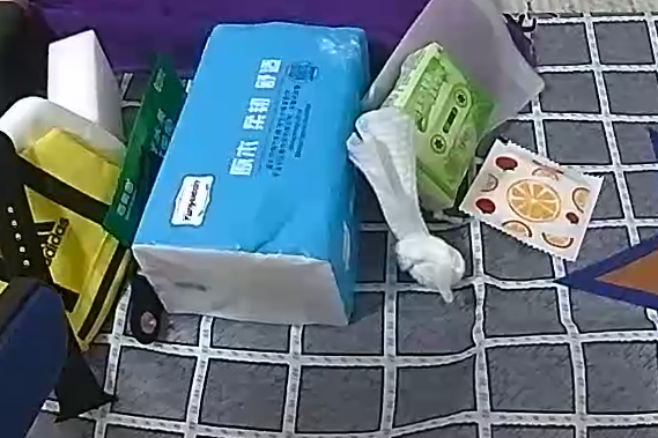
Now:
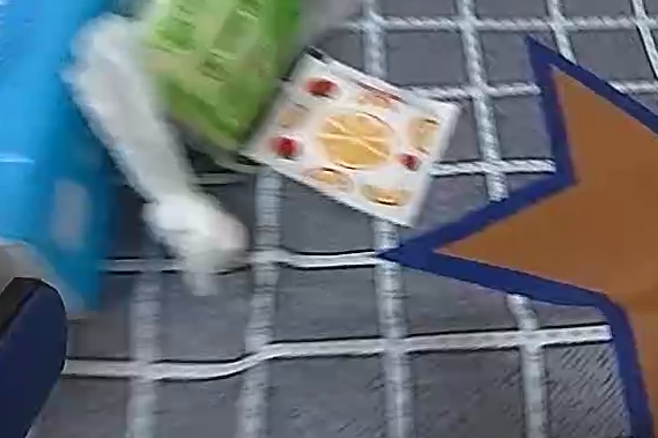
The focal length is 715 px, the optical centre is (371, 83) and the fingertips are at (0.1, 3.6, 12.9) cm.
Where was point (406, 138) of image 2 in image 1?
[569, 200]
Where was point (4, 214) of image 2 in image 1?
[314, 244]
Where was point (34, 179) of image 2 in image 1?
[334, 220]
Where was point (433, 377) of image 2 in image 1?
[598, 359]
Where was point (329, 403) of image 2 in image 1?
[531, 377]
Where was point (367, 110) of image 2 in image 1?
[540, 180]
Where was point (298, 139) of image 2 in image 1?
[494, 200]
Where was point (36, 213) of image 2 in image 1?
[334, 245]
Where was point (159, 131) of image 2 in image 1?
[410, 190]
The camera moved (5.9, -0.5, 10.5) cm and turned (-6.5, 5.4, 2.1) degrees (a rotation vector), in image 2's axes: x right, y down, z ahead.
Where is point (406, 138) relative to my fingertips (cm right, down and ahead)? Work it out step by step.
Same point in image 1: (569, 200)
Lens distortion: too large to triangulate
Depth ≈ 28.5 cm
Right of the camera = (x − centre x) × depth / focal length = (406 − 371) × 28.5 / 715 = 1.4 cm
Down from the camera = (y − centre y) × depth / focal length = (138 − 83) × 28.5 / 715 = 2.2 cm
Offset = (right, down, depth) − fingertips = (1.4, 2.2, 28.5) − (0.1, 3.6, 12.9) = (1.3, -1.4, 15.6) cm
If I closed now, would that point be between the fingertips? no
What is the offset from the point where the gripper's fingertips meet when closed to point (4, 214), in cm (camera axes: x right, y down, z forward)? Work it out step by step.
Same point in image 1: (314, 244)
Lens distortion: too large to triangulate
Depth ≈ 19.1 cm
Right of the camera ≈ -11.0 cm
Down from the camera ≈ 3.9 cm
Offset = (right, down, depth) − fingertips = (-11.0, 3.9, 19.1) − (0.1, 3.6, 12.9) = (-11.1, 0.3, 6.2) cm
If I closed now, would that point be between the fingertips? no
